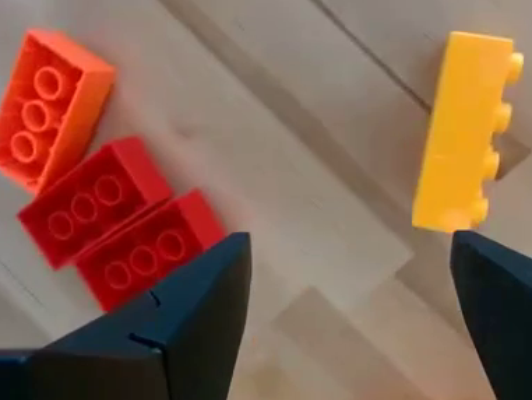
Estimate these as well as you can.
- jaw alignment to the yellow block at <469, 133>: right by 3.7 cm, up by 1.9 cm
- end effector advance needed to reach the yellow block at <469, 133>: 4.4 cm
